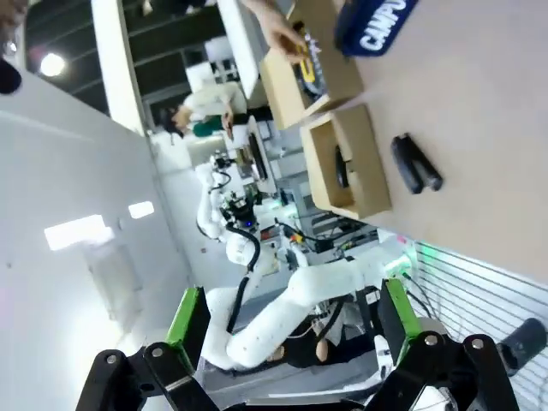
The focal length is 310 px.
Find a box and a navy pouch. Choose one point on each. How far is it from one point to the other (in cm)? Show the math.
Box: pixel (347, 128), depth ≈ 62.6 cm
Navy pouch: pixel (370, 25), depth ≈ 43.4 cm
Difference in the image plane ≈ 13.3 cm
Depth difference = 62.6 - 43.4 = 19.2 cm
Straight-line distance = √(difference in the image plane² + depth difference²) = √(13.3² + 19.2²) = 23.4 cm
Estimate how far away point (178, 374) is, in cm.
8.3
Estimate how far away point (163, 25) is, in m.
5.190
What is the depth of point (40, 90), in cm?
208.9
